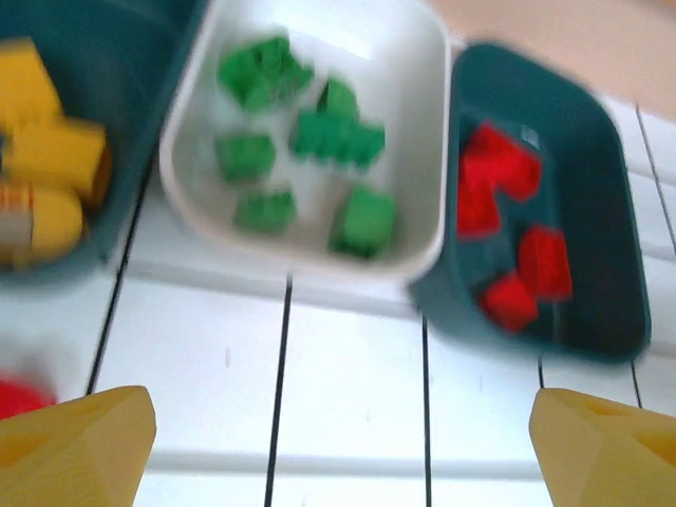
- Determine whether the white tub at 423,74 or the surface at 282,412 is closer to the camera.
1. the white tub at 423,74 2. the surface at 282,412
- 2.
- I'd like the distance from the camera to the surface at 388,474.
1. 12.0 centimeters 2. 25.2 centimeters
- 2.
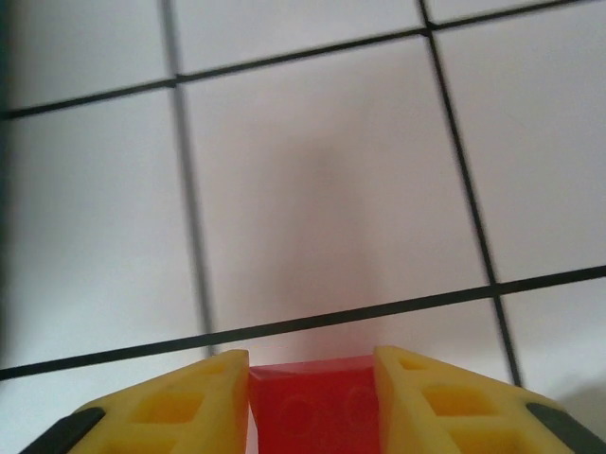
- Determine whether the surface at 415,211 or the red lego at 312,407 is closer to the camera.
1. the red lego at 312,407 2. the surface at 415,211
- 1.
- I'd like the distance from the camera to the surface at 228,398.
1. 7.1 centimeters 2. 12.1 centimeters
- 1.
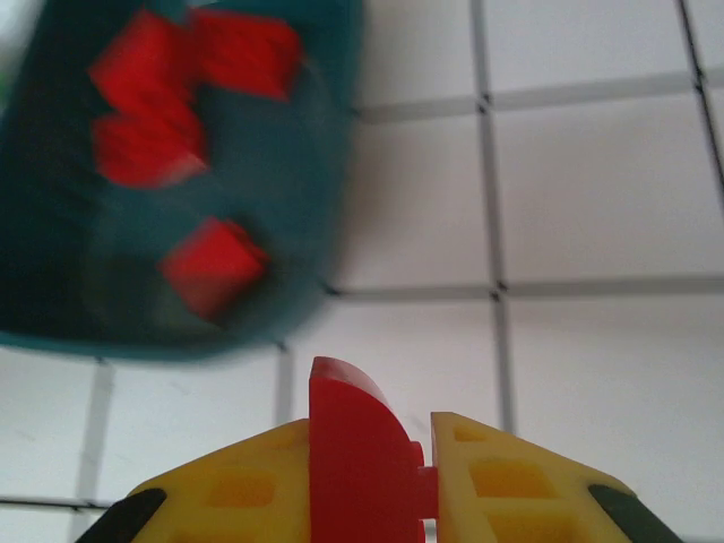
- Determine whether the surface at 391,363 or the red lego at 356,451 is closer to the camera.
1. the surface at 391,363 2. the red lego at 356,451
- 2.
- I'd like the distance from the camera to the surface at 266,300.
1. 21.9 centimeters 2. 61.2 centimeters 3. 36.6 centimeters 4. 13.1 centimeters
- 1.
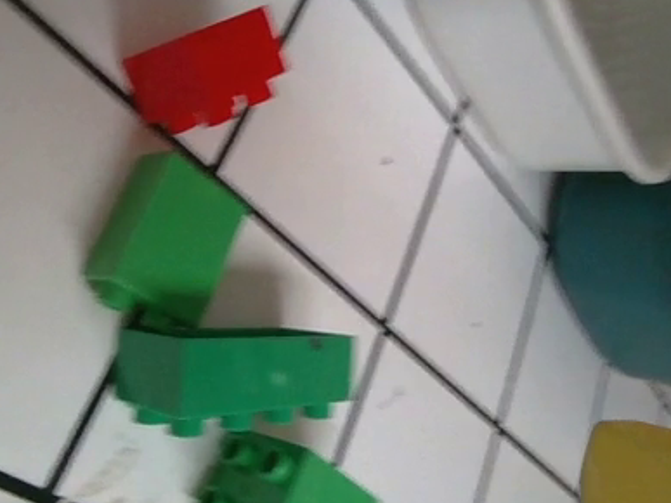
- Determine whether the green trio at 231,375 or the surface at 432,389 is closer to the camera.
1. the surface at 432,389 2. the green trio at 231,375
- 2.
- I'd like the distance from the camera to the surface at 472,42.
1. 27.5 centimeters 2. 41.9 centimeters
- 1.
